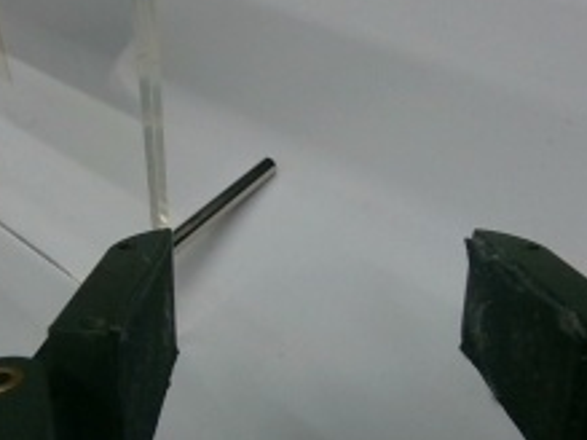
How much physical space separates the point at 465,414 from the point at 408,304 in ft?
0.11

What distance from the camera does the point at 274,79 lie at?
0.23 metres

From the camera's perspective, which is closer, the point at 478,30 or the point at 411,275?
the point at 411,275

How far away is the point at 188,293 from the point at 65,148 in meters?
0.08

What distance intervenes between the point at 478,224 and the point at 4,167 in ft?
0.54

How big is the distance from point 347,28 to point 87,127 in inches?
4.63

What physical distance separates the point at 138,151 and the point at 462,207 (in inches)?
4.47

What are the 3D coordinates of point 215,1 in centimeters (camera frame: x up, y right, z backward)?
(10.2, -3.7, -27.4)

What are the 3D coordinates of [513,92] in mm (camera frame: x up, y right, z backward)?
(48, 82, -223)

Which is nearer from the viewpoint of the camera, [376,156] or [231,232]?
[231,232]

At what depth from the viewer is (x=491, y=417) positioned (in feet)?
0.47

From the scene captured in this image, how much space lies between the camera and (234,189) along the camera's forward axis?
0.19 m

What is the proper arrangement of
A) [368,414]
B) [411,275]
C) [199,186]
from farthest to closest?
[199,186], [411,275], [368,414]

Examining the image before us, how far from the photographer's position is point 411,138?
20.8 cm

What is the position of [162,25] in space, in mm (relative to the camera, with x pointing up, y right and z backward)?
(88, -59, -262)

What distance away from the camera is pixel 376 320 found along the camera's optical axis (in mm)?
161

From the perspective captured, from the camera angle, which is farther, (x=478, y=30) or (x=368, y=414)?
(x=478, y=30)

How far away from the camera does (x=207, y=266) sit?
0.572 ft

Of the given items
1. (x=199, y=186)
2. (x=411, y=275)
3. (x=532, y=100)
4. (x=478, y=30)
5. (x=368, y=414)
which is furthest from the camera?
(x=478, y=30)

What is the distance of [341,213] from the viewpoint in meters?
0.19

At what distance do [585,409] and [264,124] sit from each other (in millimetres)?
161

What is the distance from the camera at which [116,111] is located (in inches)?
8.81

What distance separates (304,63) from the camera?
9.44 inches
